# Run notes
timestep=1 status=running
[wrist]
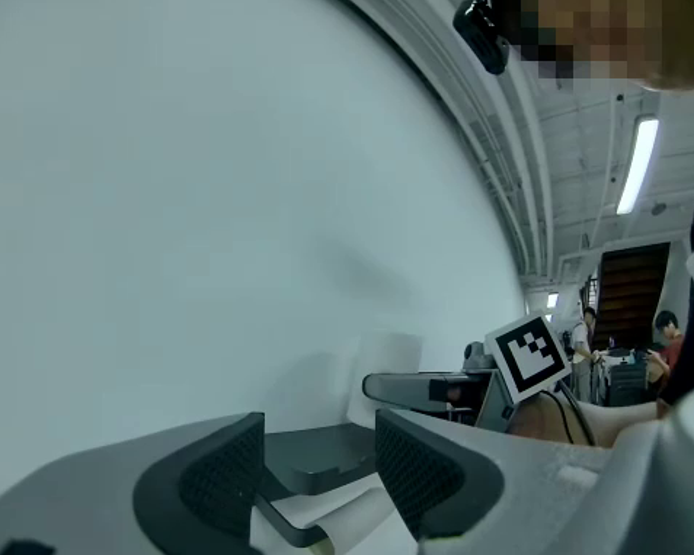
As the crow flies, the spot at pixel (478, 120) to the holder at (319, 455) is 185.7 cm.
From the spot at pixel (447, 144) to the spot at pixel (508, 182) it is 109.6 cm.
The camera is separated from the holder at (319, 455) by 15.1 cm.
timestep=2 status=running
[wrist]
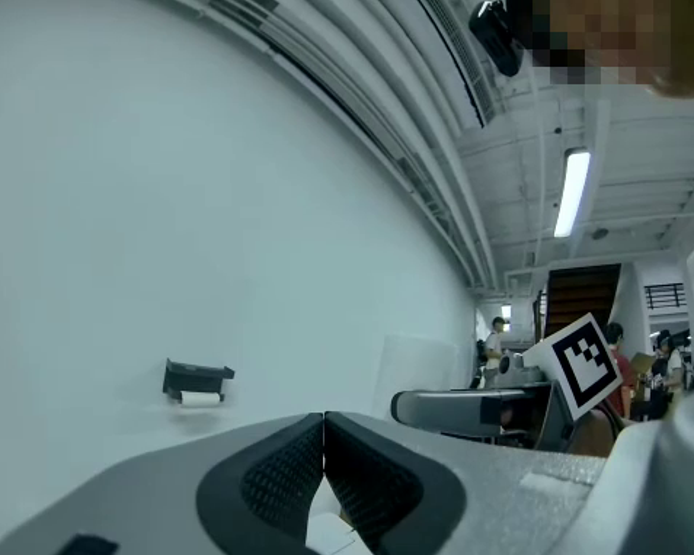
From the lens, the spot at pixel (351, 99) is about 121.8 cm away.
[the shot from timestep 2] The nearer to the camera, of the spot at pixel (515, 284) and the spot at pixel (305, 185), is the spot at pixel (305, 185).
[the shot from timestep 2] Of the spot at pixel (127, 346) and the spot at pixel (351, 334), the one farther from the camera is the spot at pixel (351, 334).
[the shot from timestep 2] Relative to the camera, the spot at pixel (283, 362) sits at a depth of 75.0 cm.
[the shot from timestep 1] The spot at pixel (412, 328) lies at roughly 42.2 cm from the camera.
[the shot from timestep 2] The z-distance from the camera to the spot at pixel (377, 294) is 131.9 cm.
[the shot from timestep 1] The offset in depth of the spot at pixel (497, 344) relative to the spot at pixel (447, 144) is -87.4 cm.
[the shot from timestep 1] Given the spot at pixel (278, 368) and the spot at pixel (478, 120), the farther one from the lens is the spot at pixel (478, 120).
